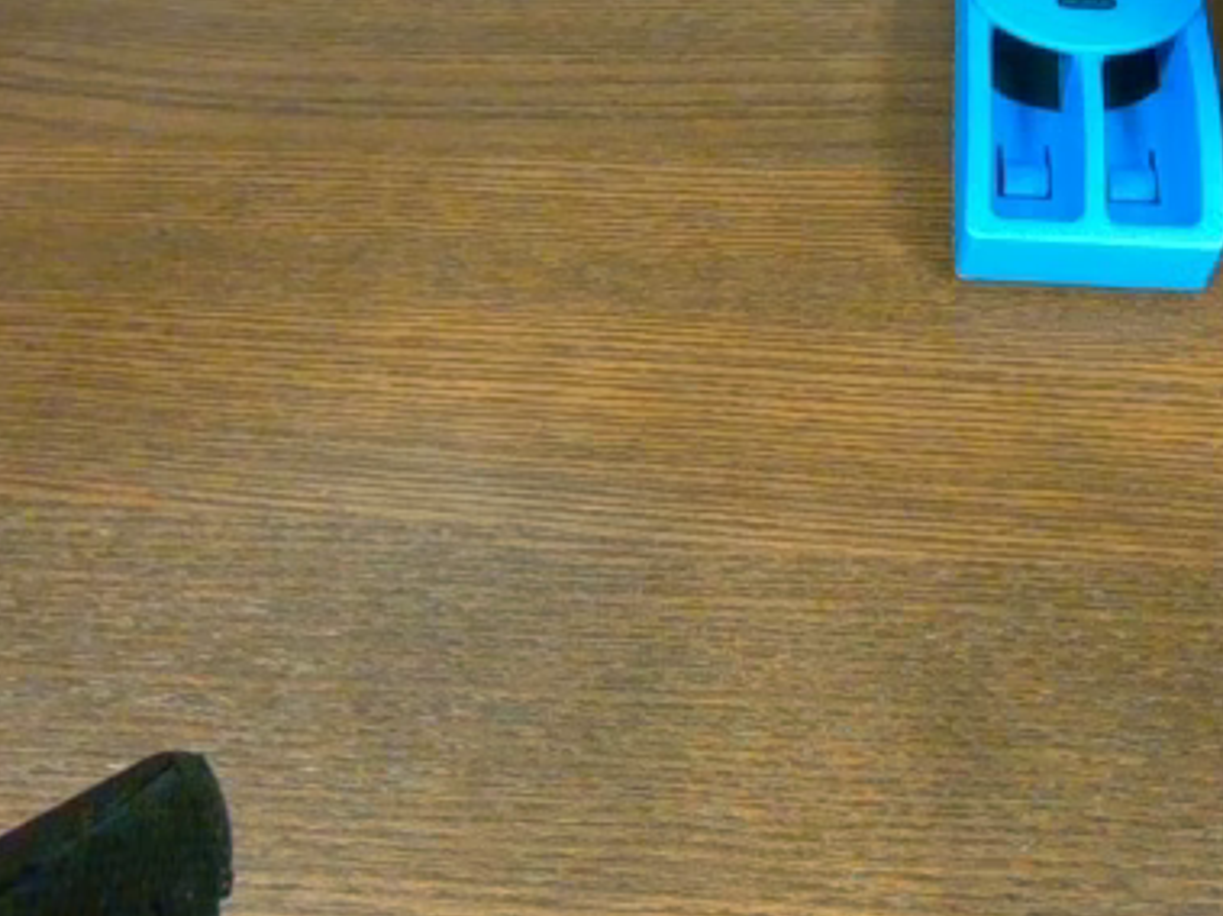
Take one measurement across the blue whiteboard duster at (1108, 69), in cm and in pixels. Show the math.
True size ≈ 5.5 cm
Opposite edges: (956, 69), (1214, 69)
Size in the image = 1214 − 956 = 258 px
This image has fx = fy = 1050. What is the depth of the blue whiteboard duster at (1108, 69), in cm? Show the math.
Depth = focal length × true size / size in the image = 1050 × 5.5 / 258 = 22.4 cm
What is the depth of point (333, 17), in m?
0.281
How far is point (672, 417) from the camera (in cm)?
21.7
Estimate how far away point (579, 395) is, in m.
0.220
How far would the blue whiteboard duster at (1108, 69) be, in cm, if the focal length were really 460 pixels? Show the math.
Depth = focal length × true size / size in the image = 460 × 5.5 / 258 = 9.8 cm
